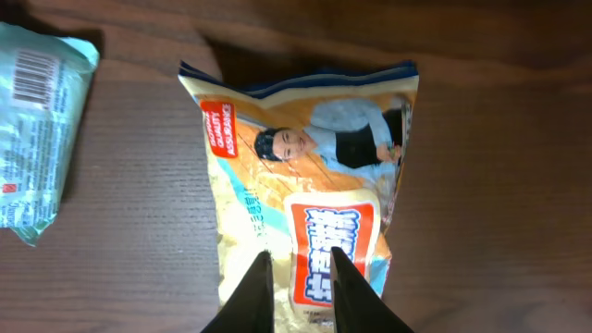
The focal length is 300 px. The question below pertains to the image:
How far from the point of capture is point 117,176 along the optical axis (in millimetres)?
189

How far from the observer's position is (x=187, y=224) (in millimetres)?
205

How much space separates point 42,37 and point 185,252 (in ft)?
0.493

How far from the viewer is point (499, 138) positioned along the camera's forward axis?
0.668 feet

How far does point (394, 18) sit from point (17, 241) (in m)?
0.279

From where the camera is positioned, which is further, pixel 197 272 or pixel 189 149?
pixel 197 272

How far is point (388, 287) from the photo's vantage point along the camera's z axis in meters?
0.239

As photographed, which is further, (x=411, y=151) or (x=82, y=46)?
(x=411, y=151)

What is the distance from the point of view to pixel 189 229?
0.206 metres

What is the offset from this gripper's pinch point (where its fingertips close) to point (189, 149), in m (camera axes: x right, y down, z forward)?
(-0.065, -0.045, 0.093)

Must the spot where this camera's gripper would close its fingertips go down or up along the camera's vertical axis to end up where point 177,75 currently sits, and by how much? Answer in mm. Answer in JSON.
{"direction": "up", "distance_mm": 87}

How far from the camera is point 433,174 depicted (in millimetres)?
208

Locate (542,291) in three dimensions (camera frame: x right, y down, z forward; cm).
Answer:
(21.4, 10.9, 25.6)

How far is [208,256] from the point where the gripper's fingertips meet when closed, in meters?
0.138

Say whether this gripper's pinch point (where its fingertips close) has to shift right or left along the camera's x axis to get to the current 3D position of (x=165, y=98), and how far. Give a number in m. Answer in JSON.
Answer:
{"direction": "left", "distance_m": 0.075}

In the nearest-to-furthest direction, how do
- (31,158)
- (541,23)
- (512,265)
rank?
(31,158) < (541,23) < (512,265)

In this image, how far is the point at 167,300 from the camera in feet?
0.737

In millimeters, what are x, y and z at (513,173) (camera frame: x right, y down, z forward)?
(159, 6, 214)

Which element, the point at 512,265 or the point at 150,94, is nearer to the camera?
the point at 150,94

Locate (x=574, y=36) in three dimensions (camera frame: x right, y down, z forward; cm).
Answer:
(17.4, -8.0, 18.5)

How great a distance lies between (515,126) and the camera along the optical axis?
20.2cm

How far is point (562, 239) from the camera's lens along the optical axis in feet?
0.781

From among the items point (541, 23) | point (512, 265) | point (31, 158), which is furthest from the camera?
point (512, 265)

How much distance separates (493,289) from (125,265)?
29.2 centimetres

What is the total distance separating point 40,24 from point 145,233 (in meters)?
0.134

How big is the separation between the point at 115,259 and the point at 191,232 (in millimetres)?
58

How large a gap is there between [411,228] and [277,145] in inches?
5.77
